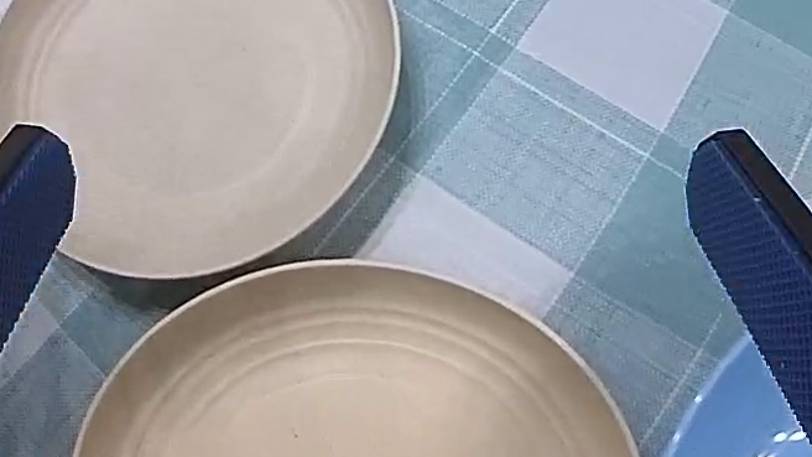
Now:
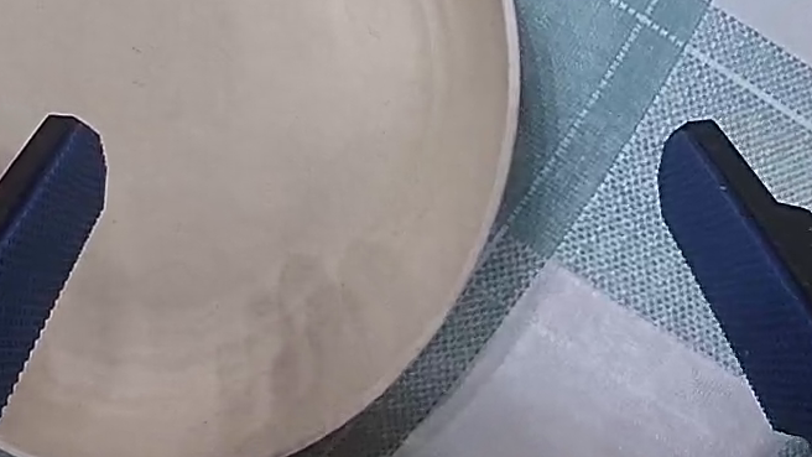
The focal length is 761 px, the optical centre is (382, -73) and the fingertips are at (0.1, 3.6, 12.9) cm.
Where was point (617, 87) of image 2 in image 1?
[458, 87]
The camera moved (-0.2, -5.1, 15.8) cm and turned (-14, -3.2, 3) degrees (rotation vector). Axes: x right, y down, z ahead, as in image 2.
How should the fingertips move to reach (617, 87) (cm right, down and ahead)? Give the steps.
Same point in image 1: (458, 87)
Lens distortion: small
Corrected for the turn = (458, 87) rotated by (14, 3.2, -3) degrees = (503, -106)
Disparity in y = -106 - 87 = -193 px
Pixels from centre = -106 - (-73) = -33 px
Depth = (focal length × move down - pixels from centre × move ahead) / disparity = (761 × (-5.1) - (-33) × 15.8) / (-193) = (-3881.1 - (-521.4)) / (-193) = -3359.7 / (-193) = 17.4 cm
Right of the camera ≈ 5.6 cm
Down from the camera ≈ 3.8 cm
From the fingertips = (right, down, depth) - fingertips = (5.6, 3.8, 17.4) - (0.1, 3.6, 12.9) = (5.5, 0.2, 4.5) cm
Would closing now pinch that exact spot? no
